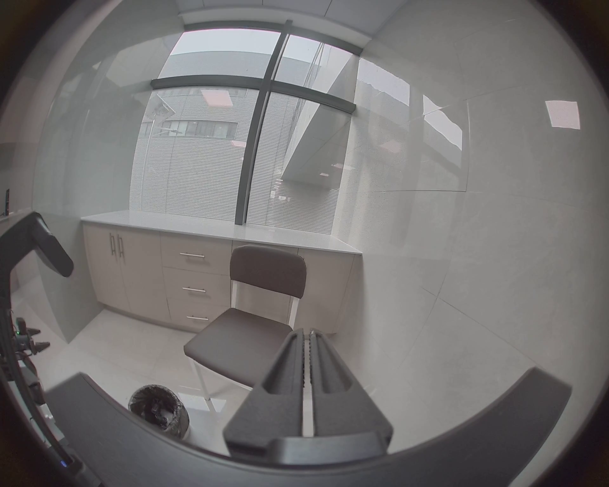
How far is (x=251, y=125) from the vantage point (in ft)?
3.54

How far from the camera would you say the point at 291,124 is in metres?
1.22

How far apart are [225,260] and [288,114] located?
1.28m

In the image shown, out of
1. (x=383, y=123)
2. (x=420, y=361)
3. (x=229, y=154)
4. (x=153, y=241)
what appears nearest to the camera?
(x=420, y=361)

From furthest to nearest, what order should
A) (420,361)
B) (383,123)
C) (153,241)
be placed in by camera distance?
(383,123), (153,241), (420,361)

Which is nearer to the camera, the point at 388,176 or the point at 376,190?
the point at 388,176

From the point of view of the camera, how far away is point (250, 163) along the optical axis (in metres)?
1.16

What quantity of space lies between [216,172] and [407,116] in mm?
1390

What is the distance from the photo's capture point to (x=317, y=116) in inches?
48.98

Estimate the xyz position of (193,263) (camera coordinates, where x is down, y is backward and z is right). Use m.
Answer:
(0.111, -0.843, -0.641)

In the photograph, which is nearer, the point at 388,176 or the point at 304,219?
the point at 388,176

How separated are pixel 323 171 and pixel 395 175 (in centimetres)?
73.9

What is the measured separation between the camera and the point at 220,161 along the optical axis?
1.17 meters

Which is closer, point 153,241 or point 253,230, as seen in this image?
point 153,241

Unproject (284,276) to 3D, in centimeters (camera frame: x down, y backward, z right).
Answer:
(14.9, -74.5, -9.3)

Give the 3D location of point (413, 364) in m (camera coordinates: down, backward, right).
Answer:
(0.508, -0.519, 0.463)

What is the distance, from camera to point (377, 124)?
91.6 cm

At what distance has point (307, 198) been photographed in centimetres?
141.7

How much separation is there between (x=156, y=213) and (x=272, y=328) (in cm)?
137.0

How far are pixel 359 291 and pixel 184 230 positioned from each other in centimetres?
111.8

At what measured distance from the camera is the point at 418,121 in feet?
1.95

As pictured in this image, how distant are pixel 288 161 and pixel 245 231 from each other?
2.305 ft

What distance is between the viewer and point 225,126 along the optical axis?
3.560 ft
